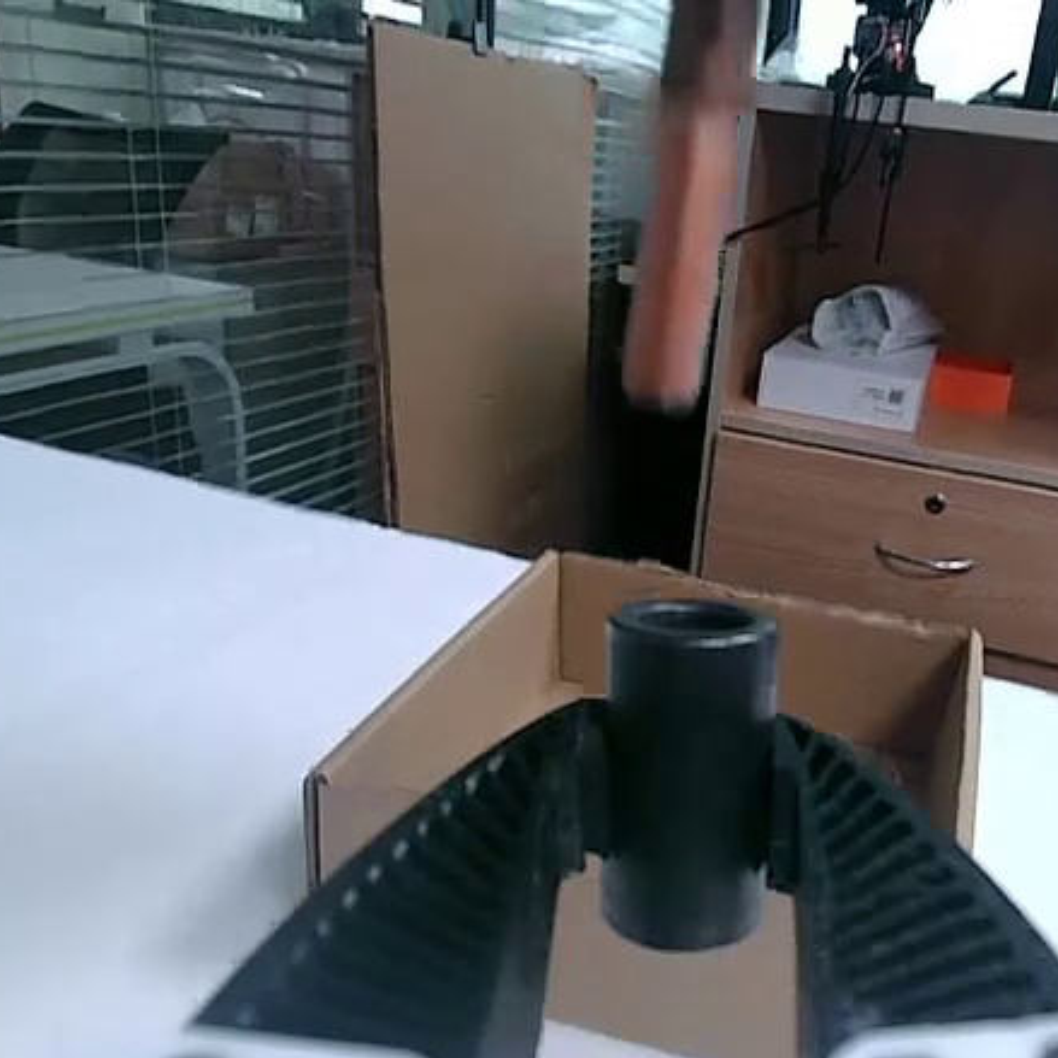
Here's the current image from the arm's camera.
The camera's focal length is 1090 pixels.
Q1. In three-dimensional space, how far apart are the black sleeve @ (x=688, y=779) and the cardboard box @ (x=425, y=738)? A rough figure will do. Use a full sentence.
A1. The direct distance between the black sleeve @ (x=688, y=779) and the cardboard box @ (x=425, y=738) works out to 7 inches.

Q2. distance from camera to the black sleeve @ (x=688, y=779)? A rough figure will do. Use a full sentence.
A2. From the viewpoint of this photo, the black sleeve @ (x=688, y=779) is 5 inches away.

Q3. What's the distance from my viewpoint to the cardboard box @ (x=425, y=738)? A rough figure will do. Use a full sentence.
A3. Judging by eye, the cardboard box @ (x=425, y=738) is 11 inches from the camera.

